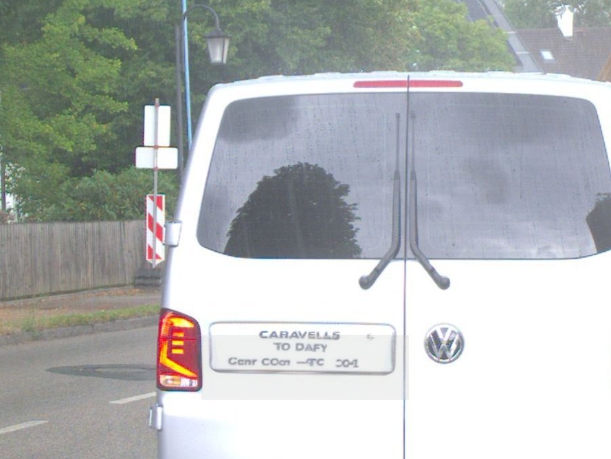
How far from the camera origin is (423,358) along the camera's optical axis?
791 cm

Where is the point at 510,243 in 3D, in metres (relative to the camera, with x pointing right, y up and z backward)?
(0.68, -0.05, -7.85)

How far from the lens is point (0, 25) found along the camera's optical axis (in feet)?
89.9

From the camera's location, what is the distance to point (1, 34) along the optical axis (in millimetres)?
27812

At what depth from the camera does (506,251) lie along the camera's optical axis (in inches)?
312

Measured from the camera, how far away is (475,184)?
8.00 metres

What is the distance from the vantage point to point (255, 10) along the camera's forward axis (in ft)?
144

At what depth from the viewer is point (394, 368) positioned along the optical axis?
799 cm

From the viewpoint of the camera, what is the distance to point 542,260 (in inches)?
313

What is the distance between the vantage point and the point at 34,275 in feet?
103
